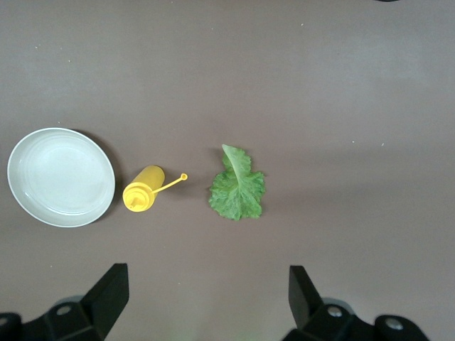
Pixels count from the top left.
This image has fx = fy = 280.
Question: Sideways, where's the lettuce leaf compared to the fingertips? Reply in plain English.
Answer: The lateral offset of the lettuce leaf from the gripper fingertips is 32 millimeters to the right.

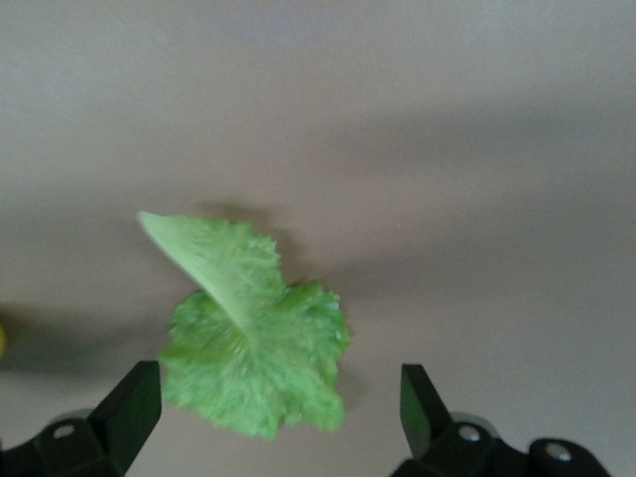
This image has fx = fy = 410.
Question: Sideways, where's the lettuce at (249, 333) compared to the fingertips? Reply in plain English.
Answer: The lateral offset of the lettuce at (249, 333) from the gripper fingertips is 23 millimeters to the left.

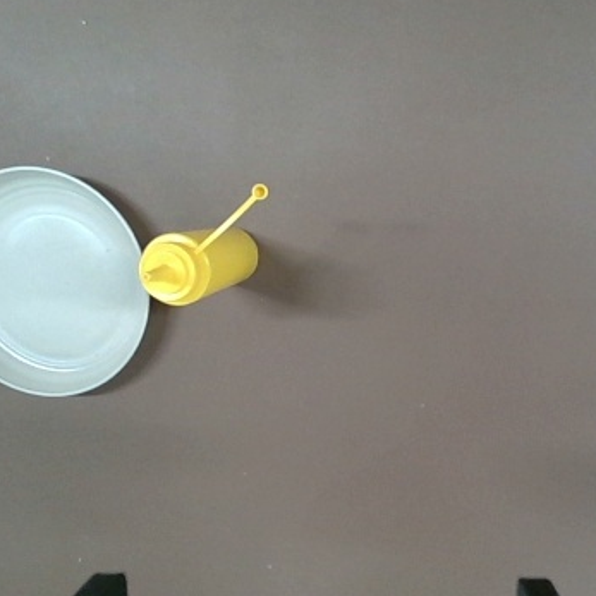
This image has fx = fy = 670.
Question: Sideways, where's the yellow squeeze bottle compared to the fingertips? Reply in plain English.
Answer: The lateral offset of the yellow squeeze bottle from the gripper fingertips is 96 millimeters to the left.

